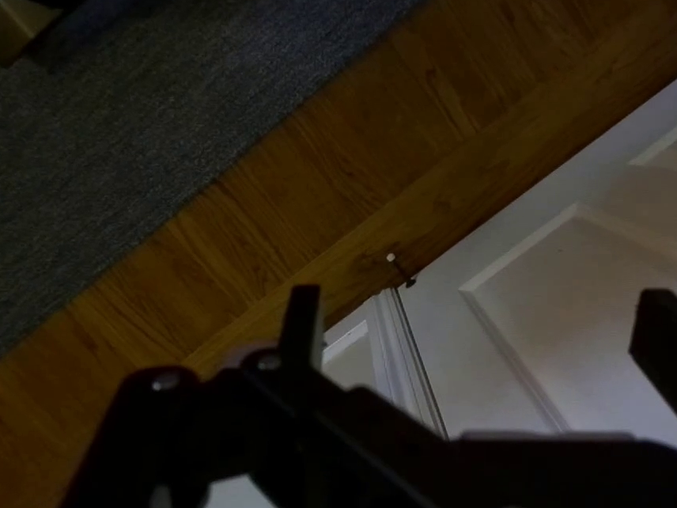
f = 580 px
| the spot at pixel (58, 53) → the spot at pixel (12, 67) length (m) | 0.10 |
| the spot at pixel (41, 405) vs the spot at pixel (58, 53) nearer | spot at pixel (58, 53) |
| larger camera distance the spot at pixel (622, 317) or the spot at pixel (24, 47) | spot at pixel (24, 47) |
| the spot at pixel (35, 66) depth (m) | 1.20 |
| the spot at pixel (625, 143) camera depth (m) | 1.20 |
